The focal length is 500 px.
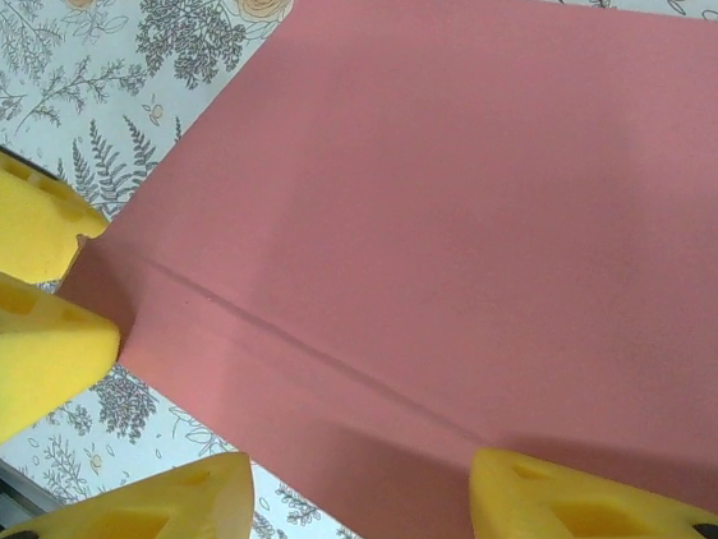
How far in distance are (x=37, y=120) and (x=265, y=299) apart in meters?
0.288

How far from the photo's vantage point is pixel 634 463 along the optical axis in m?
0.089

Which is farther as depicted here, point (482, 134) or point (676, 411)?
point (482, 134)

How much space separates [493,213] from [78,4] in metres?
0.315

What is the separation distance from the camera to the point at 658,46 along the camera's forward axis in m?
0.135

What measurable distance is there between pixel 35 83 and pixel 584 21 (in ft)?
1.103

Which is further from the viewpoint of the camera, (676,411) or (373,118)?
(373,118)

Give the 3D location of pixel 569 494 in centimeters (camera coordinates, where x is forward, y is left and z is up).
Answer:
(7.1, -3.0, -3.3)

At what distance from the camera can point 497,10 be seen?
0.161 m

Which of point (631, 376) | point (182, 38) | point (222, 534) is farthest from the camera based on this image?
point (182, 38)

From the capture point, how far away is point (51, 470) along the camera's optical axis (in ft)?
1.002

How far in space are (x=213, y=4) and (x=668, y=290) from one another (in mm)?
249

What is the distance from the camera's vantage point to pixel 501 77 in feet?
0.478

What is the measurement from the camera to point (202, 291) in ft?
0.457

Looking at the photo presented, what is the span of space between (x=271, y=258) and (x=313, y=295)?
0.061 feet

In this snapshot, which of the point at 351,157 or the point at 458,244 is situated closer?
the point at 458,244

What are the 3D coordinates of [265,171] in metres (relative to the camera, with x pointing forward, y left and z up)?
(0.155, 0.029, 0.030)

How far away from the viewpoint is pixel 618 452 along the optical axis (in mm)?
91

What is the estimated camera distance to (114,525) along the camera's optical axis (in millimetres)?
69

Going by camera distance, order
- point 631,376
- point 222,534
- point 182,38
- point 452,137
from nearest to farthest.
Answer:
point 222,534 < point 631,376 < point 452,137 < point 182,38

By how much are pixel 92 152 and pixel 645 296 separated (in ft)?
0.990

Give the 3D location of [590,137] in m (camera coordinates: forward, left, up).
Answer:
(0.126, -0.058, 0.033)

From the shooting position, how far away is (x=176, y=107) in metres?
0.265
